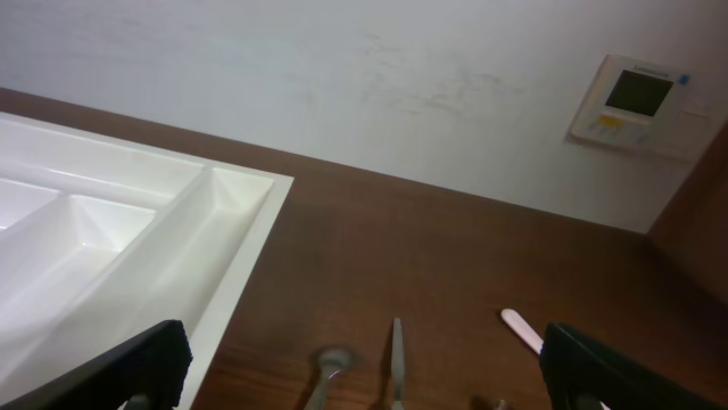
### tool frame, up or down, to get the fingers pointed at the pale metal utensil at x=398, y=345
down

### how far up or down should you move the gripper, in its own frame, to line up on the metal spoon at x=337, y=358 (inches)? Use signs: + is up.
-6.4

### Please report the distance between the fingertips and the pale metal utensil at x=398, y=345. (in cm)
24.2

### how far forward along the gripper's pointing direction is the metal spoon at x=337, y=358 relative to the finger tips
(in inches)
5.7

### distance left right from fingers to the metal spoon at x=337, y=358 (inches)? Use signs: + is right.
-0.8

